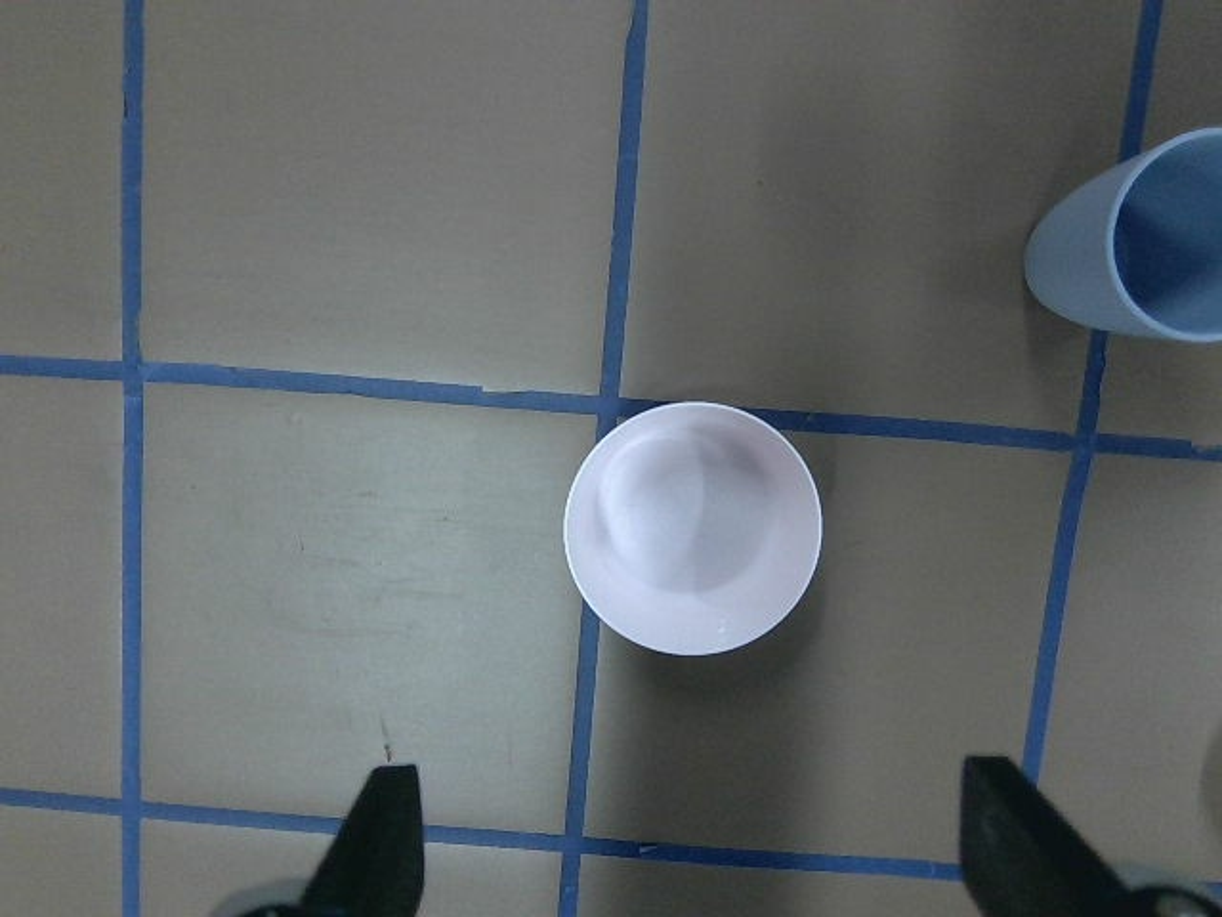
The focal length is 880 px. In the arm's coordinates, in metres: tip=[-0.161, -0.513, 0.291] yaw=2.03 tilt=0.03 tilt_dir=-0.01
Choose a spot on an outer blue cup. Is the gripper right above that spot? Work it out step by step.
Outer blue cup: pixel (1100, 281)
Where the gripper would land: (649, 498)
Offset right in the picture: about 0.174 m
Offset up in the picture: about 0.100 m
Picture right, in the arm's axes = (cos(yaw), sin(yaw)) = (cos(2.03), sin(2.03)) = (-0.443, 0.896)
Picture up, in the arm's axes = (-sin(yaw), cos(yaw)) = (-0.896, -0.443)
Move = offset right * picture right + offset up * picture up = 0.174 * (-0.443, 0.896) + 0.100 * (-0.896, -0.443) = (-0.167, 0.112) m
Goal = tip + move = (-0.161, -0.513) + (-0.167, 0.112) = (-0.328, -0.401) m
Length of the move = sqrt((-0.167)^2 + 0.112^2) = 0.201 m
Lined up (within 0.02 m)? 0.201 >= 0.02, so no
